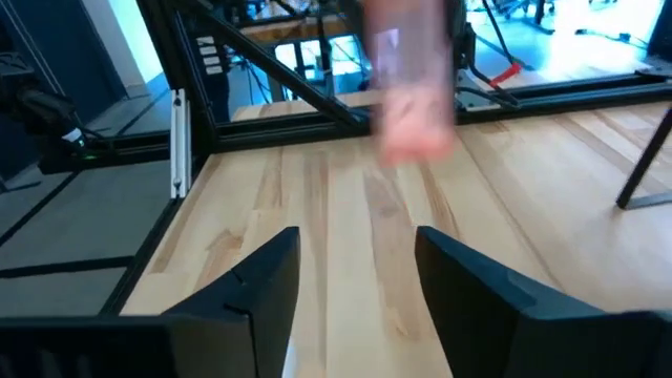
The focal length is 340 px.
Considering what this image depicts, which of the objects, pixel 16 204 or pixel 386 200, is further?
pixel 16 204

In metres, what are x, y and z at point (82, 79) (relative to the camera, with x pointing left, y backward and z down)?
(2.330, -3.110, -0.993)

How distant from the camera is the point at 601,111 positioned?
0.48m

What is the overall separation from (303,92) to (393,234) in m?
0.25

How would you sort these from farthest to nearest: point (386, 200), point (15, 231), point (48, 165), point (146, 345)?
point (15, 231)
point (48, 165)
point (386, 200)
point (146, 345)

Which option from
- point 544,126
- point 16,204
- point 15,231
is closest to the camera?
point 544,126

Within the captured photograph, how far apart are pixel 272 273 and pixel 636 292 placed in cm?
30.8

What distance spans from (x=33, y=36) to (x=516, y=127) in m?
3.64

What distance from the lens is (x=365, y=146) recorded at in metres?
0.49

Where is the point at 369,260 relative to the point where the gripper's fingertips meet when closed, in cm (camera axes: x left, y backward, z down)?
(-2.2, -20.4, 5.0)

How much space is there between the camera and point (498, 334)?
0.07 m

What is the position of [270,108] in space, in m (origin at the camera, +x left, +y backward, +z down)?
(0.123, -0.656, -0.150)

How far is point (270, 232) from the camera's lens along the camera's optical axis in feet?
1.19

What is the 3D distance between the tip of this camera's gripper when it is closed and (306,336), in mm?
181

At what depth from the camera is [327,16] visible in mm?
1327

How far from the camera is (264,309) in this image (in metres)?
0.06

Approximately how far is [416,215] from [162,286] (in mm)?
258

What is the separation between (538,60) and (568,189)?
10.097ft

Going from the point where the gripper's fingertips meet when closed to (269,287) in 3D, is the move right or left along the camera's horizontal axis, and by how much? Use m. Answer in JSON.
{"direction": "left", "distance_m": 0.023}

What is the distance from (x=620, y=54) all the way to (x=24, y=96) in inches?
145.73

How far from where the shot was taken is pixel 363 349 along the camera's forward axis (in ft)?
0.80

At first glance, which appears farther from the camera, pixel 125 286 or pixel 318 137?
pixel 318 137

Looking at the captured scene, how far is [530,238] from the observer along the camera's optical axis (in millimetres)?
309

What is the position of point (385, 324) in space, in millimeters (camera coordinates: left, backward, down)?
(-40, -259, 106)

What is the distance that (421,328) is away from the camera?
253mm

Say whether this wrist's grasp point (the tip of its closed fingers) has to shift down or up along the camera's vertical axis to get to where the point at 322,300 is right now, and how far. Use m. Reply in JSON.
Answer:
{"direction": "down", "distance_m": 0.077}
